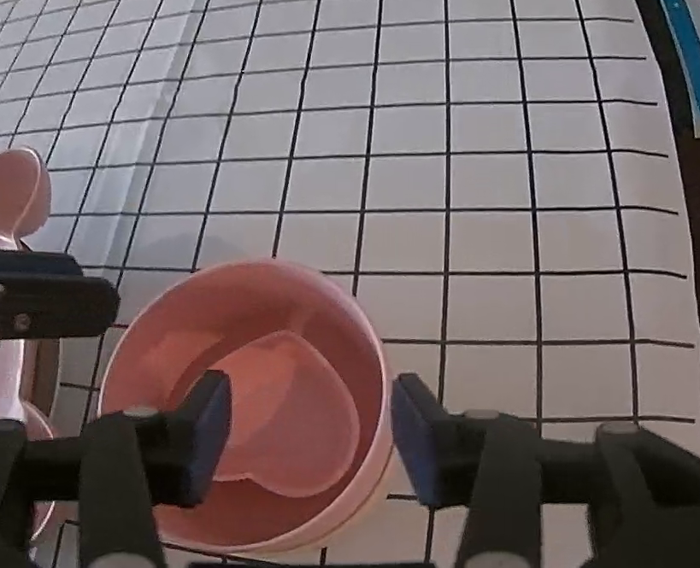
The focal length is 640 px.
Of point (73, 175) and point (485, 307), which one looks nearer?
point (485, 307)

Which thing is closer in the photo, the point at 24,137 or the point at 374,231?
the point at 374,231

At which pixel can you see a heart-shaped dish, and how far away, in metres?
(279, 410), 0.256 metres

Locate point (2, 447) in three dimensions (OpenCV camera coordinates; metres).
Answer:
(-0.049, 0.024, 0.080)

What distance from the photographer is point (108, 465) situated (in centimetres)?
7.9

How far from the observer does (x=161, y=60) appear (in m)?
0.450

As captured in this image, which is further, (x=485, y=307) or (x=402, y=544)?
(x=485, y=307)

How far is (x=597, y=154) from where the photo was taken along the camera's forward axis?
0.345m

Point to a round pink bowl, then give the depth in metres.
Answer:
(240, 332), 0.264 metres

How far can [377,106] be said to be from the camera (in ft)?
1.279

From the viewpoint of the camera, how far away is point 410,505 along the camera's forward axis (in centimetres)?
28.3

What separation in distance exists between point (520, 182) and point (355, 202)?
9.4 cm

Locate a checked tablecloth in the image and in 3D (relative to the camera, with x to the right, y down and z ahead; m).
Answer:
(370, 43), at (0.015, -0.165, 0.416)

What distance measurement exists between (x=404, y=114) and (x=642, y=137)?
0.147 meters

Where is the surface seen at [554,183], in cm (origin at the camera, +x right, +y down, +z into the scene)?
(11.5, -5.5, 34.2)

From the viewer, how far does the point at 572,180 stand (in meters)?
0.341

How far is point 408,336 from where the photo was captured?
32.0 cm

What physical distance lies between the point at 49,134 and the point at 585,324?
395mm

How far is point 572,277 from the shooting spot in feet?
1.039
